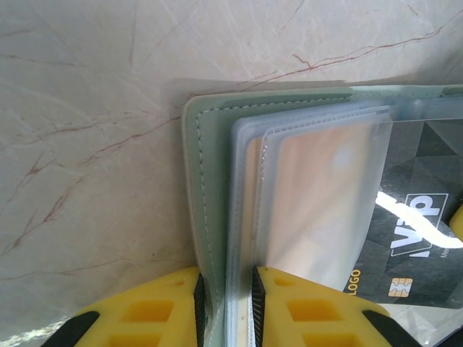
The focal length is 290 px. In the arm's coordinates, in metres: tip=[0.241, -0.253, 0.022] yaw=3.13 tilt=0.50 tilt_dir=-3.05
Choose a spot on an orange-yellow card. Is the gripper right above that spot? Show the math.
Orange-yellow card: pixel (318, 195)
Spot straight below the gripper: (229, 281)
Error right in the image ≈ 0.032 m
Error up in the image ≈ 0.025 m
Image right, in the arm's axes = (cos(yaw), sin(yaw)) = (cos(3.13), sin(3.13)) = (-1.000, 0.012)
Image up, in the arm's axes = (-sin(yaw), cos(yaw)) = (-0.012, -1.000)
Move = error right × image right + error up × image up = 0.032 × (-1.000, 0.012) + 0.025 × (-0.012, -1.000) = (-0.032, -0.025) m
Target = tip + move = (0.241, -0.253) + (-0.032, -0.025) = (0.209, -0.278) m
Length of the move = √((-0.032)² + (-0.025)²) = 0.041 m
Lined up (within 0.02 m)? 0.041 ≥ 0.02, so no
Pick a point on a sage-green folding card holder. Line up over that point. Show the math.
Sage-green folding card holder: pixel (213, 181)
Spot straight below the gripper: (229, 281)
Error right in the image ≈ -0.003 m
Error up in the image ≈ 0.036 m
Image right, in the arm's axes = (cos(yaw), sin(yaw)) = (cos(3.13), sin(3.13)) = (-1.000, 0.012)
Image up, in the arm's axes = (-sin(yaw), cos(yaw)) = (-0.012, -1.000)
Move = error right × image right + error up × image up = -0.003 × (-1.000, 0.012) + 0.036 × (-0.012, -1.000) = (0.003, -0.036) m
Target = tip + move = (0.241, -0.253) + (0.003, -0.036) = (0.244, -0.289) m
Length of the move = √(0.003² + (-0.036)²) = 0.036 m
Lined up before moving (within 0.02 m)? 0.036 ≥ 0.02, so no
